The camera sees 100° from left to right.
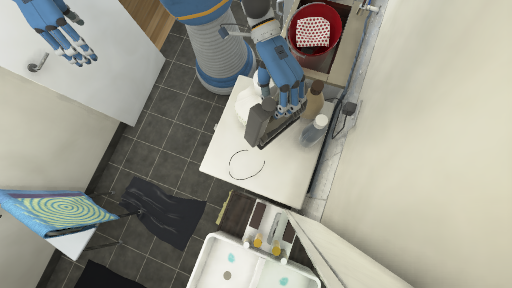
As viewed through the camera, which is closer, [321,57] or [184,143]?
[321,57]

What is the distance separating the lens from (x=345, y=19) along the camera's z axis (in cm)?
138.4

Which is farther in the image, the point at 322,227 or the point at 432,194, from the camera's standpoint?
the point at 322,227

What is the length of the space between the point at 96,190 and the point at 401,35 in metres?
2.543

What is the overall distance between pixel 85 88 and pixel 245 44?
51.95 inches

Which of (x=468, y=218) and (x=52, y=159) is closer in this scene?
(x=468, y=218)

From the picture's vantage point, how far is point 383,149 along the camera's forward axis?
49.2 cm

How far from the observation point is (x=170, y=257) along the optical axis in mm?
1886

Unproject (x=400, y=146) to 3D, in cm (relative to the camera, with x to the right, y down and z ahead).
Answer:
(28.2, 0.5, 42.1)

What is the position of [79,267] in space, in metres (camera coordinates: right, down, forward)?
(-1.578, 1.104, 1.927)

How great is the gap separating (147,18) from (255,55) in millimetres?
1343

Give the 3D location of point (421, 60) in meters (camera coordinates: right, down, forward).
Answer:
(0.354, -0.178, 0.461)

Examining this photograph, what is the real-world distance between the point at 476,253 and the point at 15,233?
2391 mm

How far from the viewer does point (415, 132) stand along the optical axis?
1.269ft

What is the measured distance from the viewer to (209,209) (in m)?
1.947

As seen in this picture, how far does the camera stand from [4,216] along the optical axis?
1.430m

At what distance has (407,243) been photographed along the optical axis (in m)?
0.307

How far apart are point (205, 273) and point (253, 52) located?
1861 millimetres

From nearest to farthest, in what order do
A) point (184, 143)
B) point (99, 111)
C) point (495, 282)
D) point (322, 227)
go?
point (495, 282) < point (322, 227) < point (99, 111) < point (184, 143)

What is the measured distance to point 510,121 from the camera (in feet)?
0.726

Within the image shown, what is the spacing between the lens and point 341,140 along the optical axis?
36.01 inches

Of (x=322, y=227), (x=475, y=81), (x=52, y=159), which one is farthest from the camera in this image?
(x=52, y=159)

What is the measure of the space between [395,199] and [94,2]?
78.61 inches
